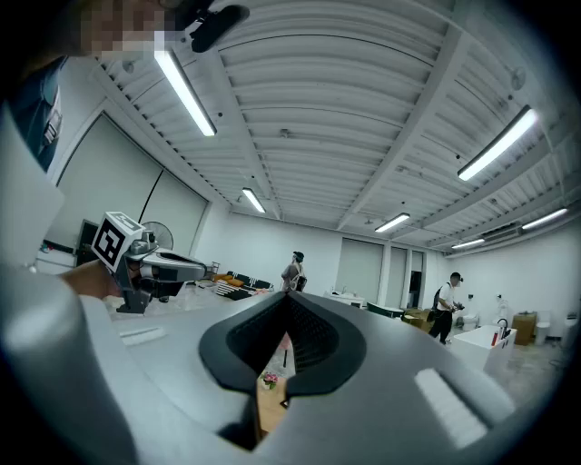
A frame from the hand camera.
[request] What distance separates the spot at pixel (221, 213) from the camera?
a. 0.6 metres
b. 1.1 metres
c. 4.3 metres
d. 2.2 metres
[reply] c.
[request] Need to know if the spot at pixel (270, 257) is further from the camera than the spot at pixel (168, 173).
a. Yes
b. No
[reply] a.
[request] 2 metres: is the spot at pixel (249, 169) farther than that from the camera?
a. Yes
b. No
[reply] a.
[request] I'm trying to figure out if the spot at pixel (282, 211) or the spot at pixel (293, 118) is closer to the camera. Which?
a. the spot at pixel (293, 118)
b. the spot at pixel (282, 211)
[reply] a.
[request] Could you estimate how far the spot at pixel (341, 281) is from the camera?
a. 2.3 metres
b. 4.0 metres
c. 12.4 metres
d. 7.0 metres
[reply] b.
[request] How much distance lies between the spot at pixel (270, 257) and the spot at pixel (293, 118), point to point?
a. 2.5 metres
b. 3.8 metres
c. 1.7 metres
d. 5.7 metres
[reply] b.
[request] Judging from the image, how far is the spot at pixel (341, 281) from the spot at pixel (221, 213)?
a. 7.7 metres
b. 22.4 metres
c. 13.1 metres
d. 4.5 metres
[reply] d.
